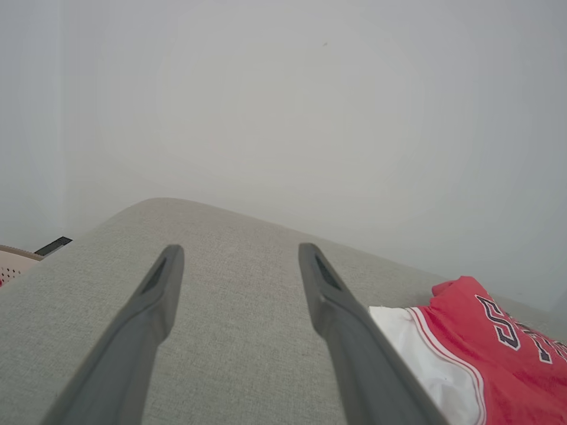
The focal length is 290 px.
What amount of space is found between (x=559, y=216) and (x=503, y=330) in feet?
1.851

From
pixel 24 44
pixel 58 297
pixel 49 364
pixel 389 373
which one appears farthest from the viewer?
pixel 24 44

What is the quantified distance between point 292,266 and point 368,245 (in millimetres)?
392

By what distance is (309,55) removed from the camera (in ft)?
1.816

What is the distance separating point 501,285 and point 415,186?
1.182ft

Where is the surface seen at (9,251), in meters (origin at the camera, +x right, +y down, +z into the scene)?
(-0.616, 0.090, 0.571)

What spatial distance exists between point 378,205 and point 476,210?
0.700 ft

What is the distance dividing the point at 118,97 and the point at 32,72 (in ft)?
0.589

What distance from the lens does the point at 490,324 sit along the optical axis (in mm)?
316

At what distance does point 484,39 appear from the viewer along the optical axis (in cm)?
54.5

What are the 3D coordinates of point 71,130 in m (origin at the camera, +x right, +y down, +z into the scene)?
(-0.521, -0.202, 0.644)

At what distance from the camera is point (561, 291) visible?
773 mm

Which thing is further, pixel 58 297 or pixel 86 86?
pixel 86 86

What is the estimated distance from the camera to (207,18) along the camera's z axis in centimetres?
52.6

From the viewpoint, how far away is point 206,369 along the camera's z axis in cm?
24.2

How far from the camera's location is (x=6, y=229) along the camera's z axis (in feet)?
1.979

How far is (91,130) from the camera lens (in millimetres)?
641

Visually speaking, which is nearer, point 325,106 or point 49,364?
point 49,364

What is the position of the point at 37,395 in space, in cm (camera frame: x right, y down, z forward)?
(-18.3, 13.9, 19.2)

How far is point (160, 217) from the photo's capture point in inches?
17.24

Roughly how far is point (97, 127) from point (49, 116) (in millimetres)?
117

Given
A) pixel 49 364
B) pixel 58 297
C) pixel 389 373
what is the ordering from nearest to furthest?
1. pixel 389 373
2. pixel 49 364
3. pixel 58 297

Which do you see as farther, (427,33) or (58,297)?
(427,33)
